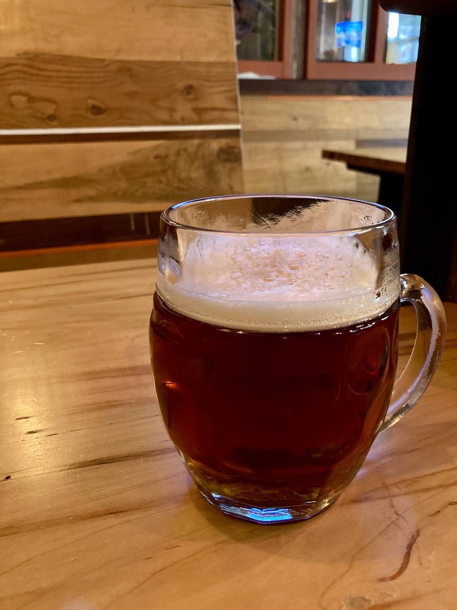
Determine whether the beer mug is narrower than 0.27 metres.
Yes.

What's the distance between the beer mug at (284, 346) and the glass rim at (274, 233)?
0.046 metres.

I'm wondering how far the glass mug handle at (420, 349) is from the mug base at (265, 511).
0.097 metres.

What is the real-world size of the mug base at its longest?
0.051 metres.

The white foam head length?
0.092 metres.

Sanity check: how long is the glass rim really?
0.094 metres.

